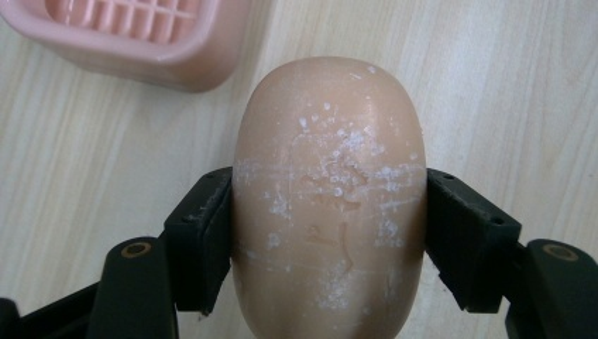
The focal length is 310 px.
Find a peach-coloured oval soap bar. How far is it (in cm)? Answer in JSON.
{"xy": [329, 173], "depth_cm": 7.4}
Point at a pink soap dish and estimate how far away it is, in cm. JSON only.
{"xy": [136, 24], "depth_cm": 12.2}
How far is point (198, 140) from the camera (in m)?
0.14
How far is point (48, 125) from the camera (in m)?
0.14
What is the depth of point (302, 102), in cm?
7.7
